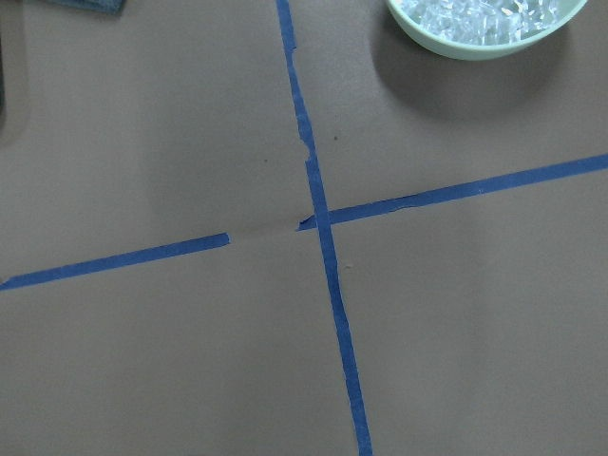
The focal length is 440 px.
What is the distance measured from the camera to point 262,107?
33.4cm

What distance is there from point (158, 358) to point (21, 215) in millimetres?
163

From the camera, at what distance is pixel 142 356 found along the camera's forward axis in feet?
1.09

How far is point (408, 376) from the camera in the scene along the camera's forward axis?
307mm

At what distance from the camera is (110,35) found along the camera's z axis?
1.168ft

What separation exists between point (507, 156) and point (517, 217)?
0.04m

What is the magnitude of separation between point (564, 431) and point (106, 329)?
0.33 m

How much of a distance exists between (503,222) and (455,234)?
34 mm

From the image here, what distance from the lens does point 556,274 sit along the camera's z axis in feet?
0.98

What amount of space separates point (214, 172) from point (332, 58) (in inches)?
4.89

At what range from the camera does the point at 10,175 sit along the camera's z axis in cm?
35.9

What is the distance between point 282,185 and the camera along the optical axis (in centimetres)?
32.8

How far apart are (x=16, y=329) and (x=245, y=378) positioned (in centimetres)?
19.0

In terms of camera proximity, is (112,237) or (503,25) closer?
(503,25)

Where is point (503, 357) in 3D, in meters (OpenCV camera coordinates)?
(0.136, 0.090, 0.300)

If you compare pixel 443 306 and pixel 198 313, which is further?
pixel 198 313

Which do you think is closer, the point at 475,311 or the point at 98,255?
the point at 475,311

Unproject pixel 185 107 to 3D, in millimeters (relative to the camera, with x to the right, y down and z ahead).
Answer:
(-93, -93, 343)

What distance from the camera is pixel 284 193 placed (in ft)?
1.07

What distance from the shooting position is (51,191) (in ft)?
1.16

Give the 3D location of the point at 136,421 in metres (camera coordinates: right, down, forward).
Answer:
(-0.127, 0.147, 0.331)
